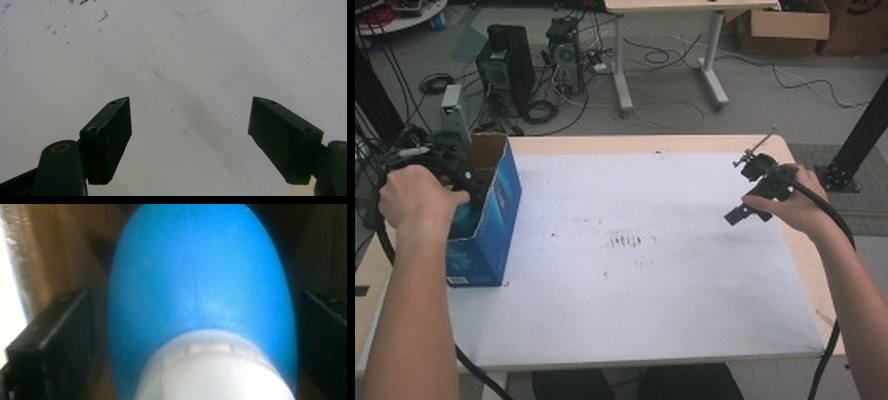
Operator: Tell me the distance between the spot at pixel x=329, y=235 and the blue bottle at x=202, y=284. Report lengths in centimetres. Answer in JSON.
Robot: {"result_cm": 6}
Operator: camera to the blue bottle at x=202, y=284 distance pls
Report lengths in centimetres. Answer in JSON.
Robot: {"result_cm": 8}
Operator: quick q: the spot at pixel x=298, y=217 farther from cam than the spot at pixel x=334, y=349? Answer in JSON.
Robot: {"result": true}
